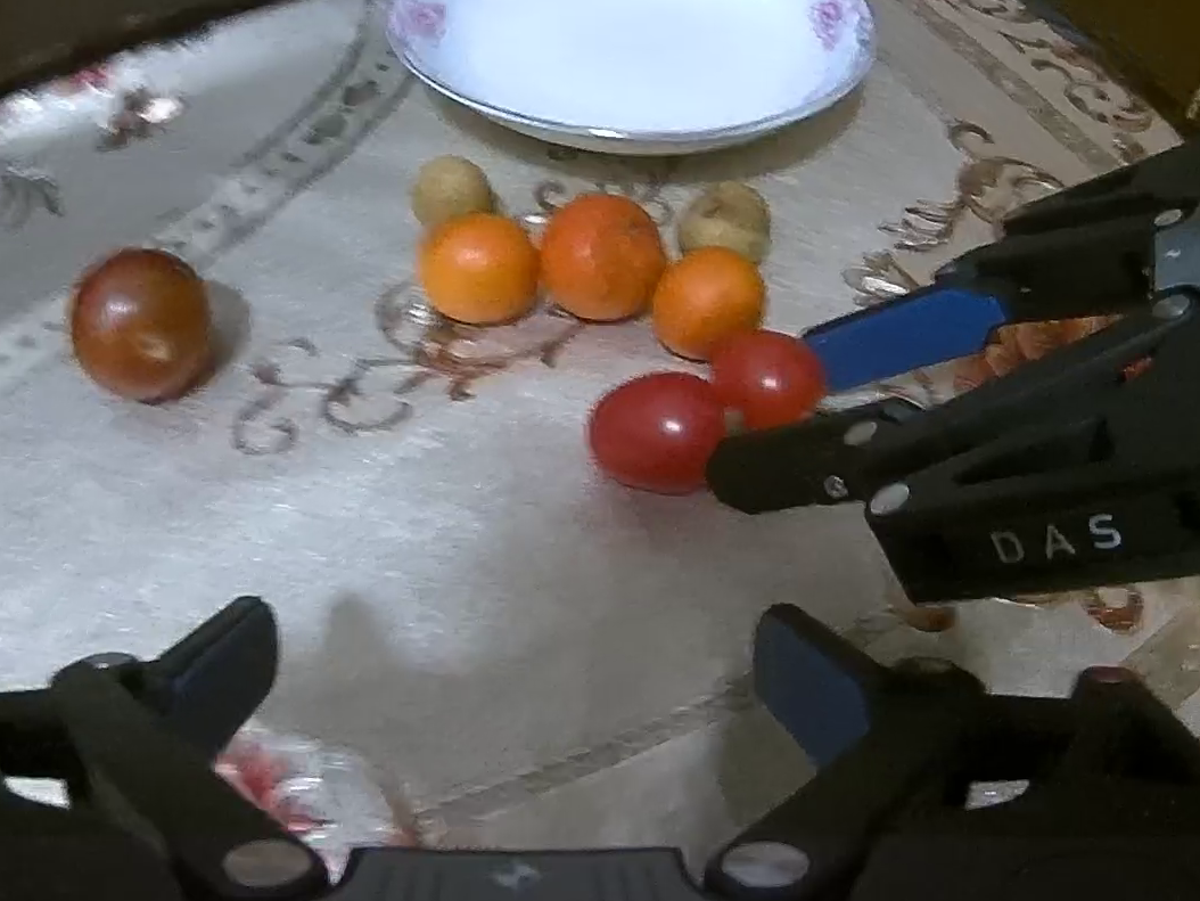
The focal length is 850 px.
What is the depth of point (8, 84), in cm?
32.5
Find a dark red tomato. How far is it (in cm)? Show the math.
Pixel: (655, 428)
Opposite edges: (656, 374), (656, 491)
Apparent size = 491 - 374 = 117 px
Real size ≈ 2.8 cm
Depth = focal length * real size / apparent size = 850 * 2.8 / 117 = 20.3 cm
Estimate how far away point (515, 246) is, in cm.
22.9
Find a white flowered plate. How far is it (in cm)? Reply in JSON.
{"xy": [617, 27], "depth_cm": 31.9}
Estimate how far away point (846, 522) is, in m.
0.201
